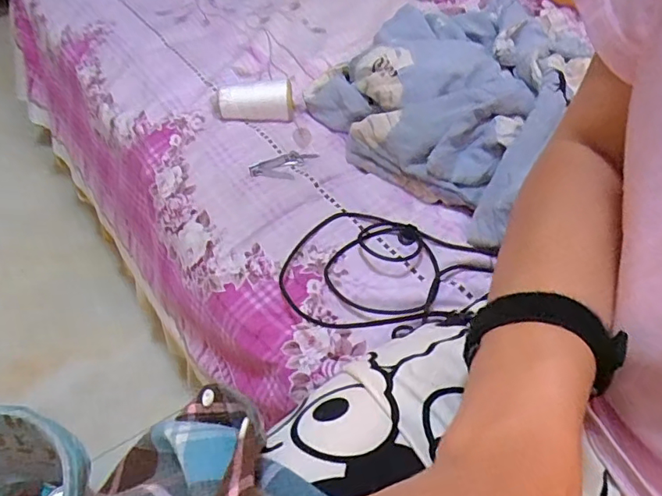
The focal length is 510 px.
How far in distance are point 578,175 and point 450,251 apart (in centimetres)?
30.7

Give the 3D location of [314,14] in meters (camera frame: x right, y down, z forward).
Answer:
(-0.032, -0.444, 0.975)

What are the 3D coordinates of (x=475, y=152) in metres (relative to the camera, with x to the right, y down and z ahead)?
(0.178, -0.117, 0.629)

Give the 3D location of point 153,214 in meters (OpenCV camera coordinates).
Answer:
(-0.252, -0.048, 0.728)

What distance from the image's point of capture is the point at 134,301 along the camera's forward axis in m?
1.022

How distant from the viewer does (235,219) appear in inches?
25.57

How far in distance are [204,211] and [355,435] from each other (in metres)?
0.442

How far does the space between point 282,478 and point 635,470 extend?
8.28 inches

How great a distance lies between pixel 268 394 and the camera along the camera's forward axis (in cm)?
57.2

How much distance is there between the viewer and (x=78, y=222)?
3.625 feet

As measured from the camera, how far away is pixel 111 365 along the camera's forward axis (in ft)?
3.232

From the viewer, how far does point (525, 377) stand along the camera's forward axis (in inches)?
8.98

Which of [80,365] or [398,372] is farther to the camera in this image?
[80,365]

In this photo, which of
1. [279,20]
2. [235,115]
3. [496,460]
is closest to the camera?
[496,460]

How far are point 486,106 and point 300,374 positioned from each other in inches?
15.11

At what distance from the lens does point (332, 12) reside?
3.295 ft

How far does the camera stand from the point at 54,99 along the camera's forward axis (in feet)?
3.211

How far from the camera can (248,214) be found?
2.145ft

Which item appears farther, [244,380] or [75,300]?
[75,300]

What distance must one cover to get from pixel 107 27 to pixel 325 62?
0.372m

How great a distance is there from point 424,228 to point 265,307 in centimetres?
21.8

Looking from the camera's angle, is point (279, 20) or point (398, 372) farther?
point (279, 20)

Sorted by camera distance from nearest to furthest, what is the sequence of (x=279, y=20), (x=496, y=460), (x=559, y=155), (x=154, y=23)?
(x=496, y=460) → (x=559, y=155) → (x=154, y=23) → (x=279, y=20)
